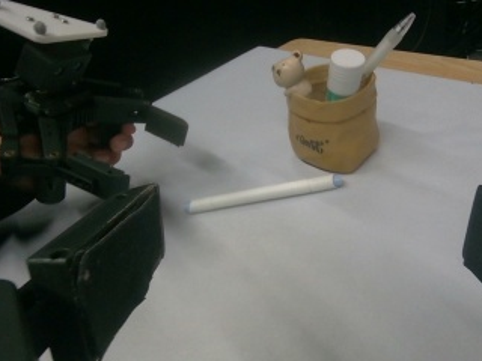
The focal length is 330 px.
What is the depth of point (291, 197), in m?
0.295
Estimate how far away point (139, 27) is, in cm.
68.3
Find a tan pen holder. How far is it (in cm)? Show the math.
Position in the image: (335, 134)
Endpoints: (289, 118), (375, 118)
Size in pixels = 375 - 289 = 86 px
Actual size ~ 7.5 cm
Depth = focal length * actual size / size in pixels = 330 * 7.5 / 86 = 28.8 cm
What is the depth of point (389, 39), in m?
0.251
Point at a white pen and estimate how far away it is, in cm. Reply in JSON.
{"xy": [327, 182], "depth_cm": 28.5}
